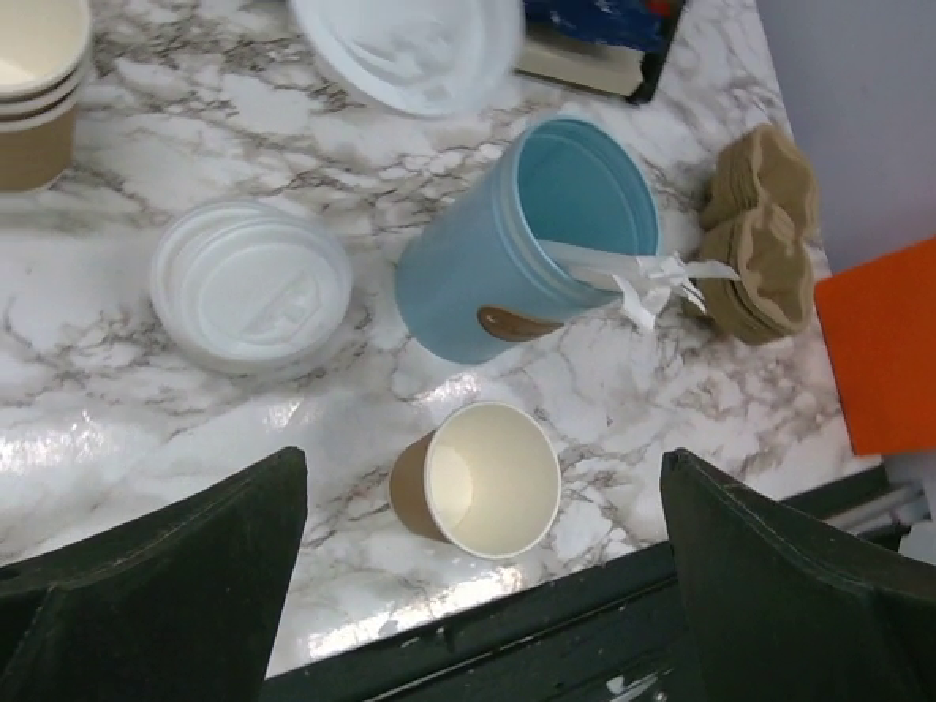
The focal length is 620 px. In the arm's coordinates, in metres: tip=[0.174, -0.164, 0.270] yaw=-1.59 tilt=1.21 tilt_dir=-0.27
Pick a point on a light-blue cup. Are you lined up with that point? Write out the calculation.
Light-blue cup: at (479, 288)
Where the gripper would land if lowered straight down: (259, 515)
Gap right in the picture ≈ 0.091 m
Gap up in the picture ≈ 0.128 m
Picture right, in the arm's axes = (cos(yaw), sin(yaw)) = (cos(-1.59), sin(-1.59)) = (-0.019, -1.000)
Picture up, in the arm's axes = (-sin(yaw), cos(yaw)) = (1.000, -0.019)
Move = gap right · picture right + gap up · picture up = 0.091 · (-0.019, -1.000) + 0.128 · (1.000, -0.019) = (0.126, -0.093) m
New position = tip + move = (0.174, -0.164) + (0.126, -0.093) = (0.300, -0.257) m
Distance to move = √(0.126² + (-0.093)²) = 0.157 m
Lined up (within 0.02 m)? 0.157 ≥ 0.02, so no
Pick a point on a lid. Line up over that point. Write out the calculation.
Lid: at (422, 56)
Where the gripper would land if lowered straight down: (259, 515)
Gap right in the picture ≈ 0.005 m
Gap up in the picture ≈ 0.169 m
Picture right, in the arm's axes = (cos(yaw), sin(yaw)) = (cos(-1.59), sin(-1.59)) = (-0.019, -1.000)
Picture up, in the arm's axes = (-sin(yaw), cos(yaw)) = (1.000, -0.019)
Move = gap right · picture right + gap up · picture up = 0.005 · (-0.019, -1.000) + 0.169 · (1.000, -0.019) = (0.169, -0.008) m
New position = tip + move = (0.174, -0.164) + (0.169, -0.008) = (0.343, -0.172) m
Distance to move = √(0.169² + (-0.008)²) = 0.169 m
Lined up before the move (within 0.02 m)? 0.169 ≥ 0.02, so no
